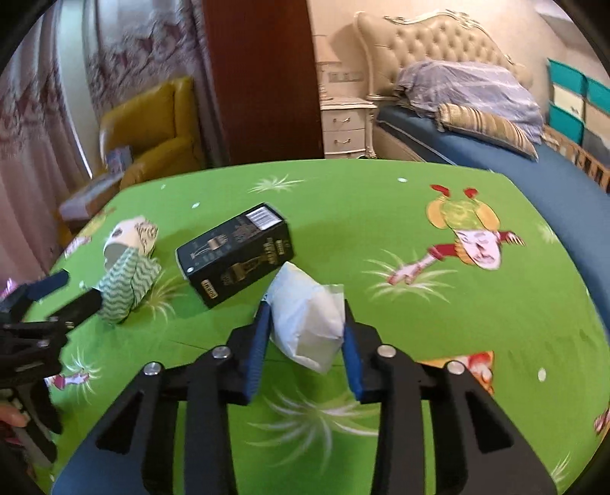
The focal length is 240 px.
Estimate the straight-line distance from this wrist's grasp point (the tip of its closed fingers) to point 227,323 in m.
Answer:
0.063

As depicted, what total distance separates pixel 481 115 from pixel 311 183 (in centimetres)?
109.4

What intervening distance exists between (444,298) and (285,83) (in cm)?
59.1

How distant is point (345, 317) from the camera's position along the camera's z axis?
10.3 centimetres

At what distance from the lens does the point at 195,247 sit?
159mm

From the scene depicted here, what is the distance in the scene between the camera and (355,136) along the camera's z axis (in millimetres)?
1371

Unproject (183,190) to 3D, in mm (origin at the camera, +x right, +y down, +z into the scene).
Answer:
(-194, -95, 332)

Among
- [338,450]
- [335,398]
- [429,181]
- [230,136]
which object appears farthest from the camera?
[230,136]

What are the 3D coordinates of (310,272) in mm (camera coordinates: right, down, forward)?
(5, 17, 182)

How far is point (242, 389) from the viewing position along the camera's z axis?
6.4 cm

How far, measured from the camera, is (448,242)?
0.613 feet

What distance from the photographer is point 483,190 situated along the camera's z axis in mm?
248

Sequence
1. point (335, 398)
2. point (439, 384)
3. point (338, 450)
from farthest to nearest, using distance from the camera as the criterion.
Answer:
1. point (335, 398)
2. point (338, 450)
3. point (439, 384)

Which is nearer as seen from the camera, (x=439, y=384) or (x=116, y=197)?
(x=439, y=384)

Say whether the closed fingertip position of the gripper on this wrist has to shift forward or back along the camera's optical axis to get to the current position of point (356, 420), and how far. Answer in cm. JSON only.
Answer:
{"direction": "back", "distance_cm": 2.9}

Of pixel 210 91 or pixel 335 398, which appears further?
pixel 210 91

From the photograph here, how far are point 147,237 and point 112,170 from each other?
4.447 feet

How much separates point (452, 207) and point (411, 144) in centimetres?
114.3

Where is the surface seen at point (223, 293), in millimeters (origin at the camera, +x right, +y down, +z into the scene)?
(-60, 32, 165)

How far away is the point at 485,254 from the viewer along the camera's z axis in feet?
0.558

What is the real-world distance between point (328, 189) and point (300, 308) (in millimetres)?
198

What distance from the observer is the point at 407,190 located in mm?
256

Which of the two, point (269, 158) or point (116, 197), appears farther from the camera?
point (269, 158)

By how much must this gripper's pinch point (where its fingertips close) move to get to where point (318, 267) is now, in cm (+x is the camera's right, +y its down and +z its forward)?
(0.9, -2.3, 5.6)

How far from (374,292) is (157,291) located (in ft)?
0.610

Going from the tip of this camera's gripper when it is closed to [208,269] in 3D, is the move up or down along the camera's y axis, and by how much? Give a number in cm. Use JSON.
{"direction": "up", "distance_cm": 2.4}

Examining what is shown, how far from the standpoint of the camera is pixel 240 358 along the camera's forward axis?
0.077 m
